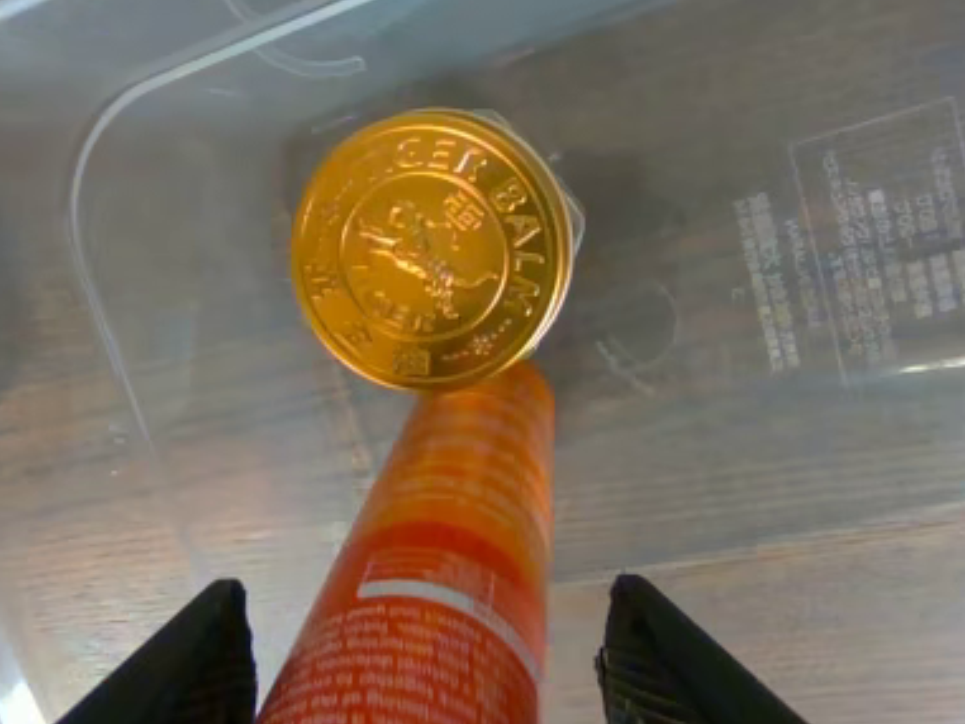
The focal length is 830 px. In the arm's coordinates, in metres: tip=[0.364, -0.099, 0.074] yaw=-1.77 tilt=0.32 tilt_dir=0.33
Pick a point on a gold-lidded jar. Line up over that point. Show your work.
Gold-lidded jar: at (436, 224)
Going straight down, the gripper lands at: (496, 419)
Gap right in the picture ~ -0.004 m
Gap up in the picture ~ 0.045 m
Picture right, in the arm's axes = (cos(yaw), sin(yaw)) = (cos(-1.77), sin(-1.77)) = (-0.198, -0.980)
Picture up, in the arm's axes = (-sin(yaw), cos(yaw)) = (0.980, -0.198)
Move = gap right * picture right + gap up * picture up = -0.004 * (-0.198, -0.980) + 0.045 * (0.980, -0.198) = (0.045, -0.005) m
Target = tip + move = (0.364, -0.099) + (0.045, -0.005) = (0.409, -0.104) m
Distance to move = sqrt(0.045**2 + (-0.005)**2) = 0.045 m
Lined up before the move (within 0.02 m)? 0.045 >= 0.02, so no
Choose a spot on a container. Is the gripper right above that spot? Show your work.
Container: at (870, 84)
Going straight down, the gripper lands at: (496, 419)
Gap right in the picture ~ 0.069 m
Gap up in the picture ~ 0.070 m
Picture right, in the arm's axes = (cos(yaw), sin(yaw)) = (cos(-1.77), sin(-1.77)) = (-0.198, -0.980)
Picture up, in the arm's axes = (-sin(yaw), cos(yaw)) = (0.980, -0.198)
Move = gap right * picture right + gap up * picture up = 0.069 * (-0.198, -0.980) + 0.070 * (0.980, -0.198) = (0.055, -0.081) m
Target = tip + move = (0.364, -0.099) + (0.055, -0.081) = (0.419, -0.180) m
Distance to move = sqrt(0.055**2 + (-0.081)**2) = 0.098 m
Lined up (within 0.02 m)? 0.098 >= 0.02, so no
